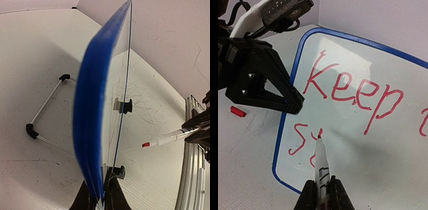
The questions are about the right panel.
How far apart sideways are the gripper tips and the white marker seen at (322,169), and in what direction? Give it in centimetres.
Left by 0.2 centimeters

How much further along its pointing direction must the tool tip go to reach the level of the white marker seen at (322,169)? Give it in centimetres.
1.0 centimeters

